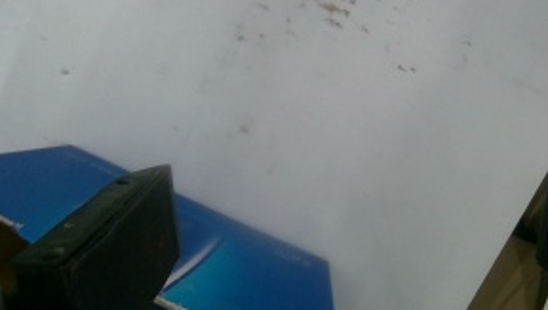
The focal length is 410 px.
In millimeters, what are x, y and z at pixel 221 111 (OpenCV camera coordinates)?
(-44, -38, 362)

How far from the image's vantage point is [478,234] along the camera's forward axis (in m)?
0.362

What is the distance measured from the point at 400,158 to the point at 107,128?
256 millimetres

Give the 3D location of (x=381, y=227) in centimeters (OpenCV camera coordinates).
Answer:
(9.8, 6.6, 36.7)

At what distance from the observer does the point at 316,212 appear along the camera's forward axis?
0.368 metres

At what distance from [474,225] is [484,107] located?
0.108 metres

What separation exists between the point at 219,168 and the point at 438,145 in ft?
0.637

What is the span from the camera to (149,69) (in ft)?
1.186

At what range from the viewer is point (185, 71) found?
0.360 metres

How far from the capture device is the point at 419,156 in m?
0.357

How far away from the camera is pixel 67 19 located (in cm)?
36.2

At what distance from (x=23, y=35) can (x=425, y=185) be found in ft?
1.204

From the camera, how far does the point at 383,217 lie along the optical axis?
36.6 centimetres

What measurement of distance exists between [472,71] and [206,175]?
250mm

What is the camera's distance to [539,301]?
458 millimetres

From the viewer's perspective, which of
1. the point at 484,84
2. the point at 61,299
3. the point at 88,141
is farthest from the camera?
the point at 88,141

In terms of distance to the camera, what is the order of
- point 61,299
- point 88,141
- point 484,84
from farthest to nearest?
point 88,141, point 484,84, point 61,299

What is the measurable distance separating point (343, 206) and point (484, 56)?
18.0 centimetres

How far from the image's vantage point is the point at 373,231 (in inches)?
14.47

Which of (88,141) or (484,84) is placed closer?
(484,84)

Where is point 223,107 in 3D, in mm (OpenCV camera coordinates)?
(-42, -41, 361)

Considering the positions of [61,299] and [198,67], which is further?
[198,67]
